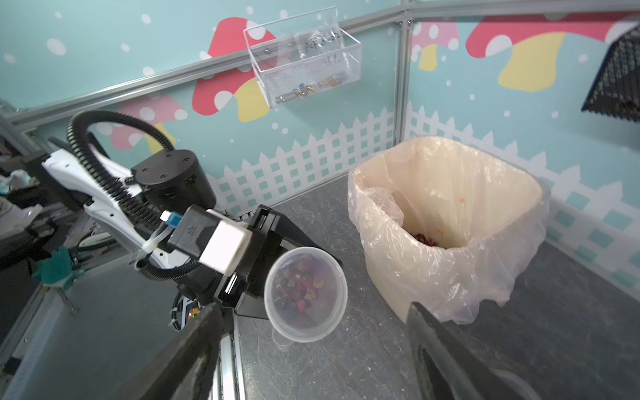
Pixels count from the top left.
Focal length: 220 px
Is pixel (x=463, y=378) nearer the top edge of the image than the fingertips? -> No.
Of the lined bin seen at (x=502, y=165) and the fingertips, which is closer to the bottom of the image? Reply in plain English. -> The fingertips are nearer the bottom of the image than the lined bin seen at (x=502, y=165).
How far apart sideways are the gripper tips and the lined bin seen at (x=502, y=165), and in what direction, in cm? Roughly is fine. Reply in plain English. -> The left/right displacement of the lined bin seen at (x=502, y=165) relative to the tool tip is 28 centimetres right.
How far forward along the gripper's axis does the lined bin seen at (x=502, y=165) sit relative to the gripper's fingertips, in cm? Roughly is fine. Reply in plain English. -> Only counting the approach direction, the lined bin seen at (x=502, y=165) is forward of the fingertip plane by 25 centimetres.
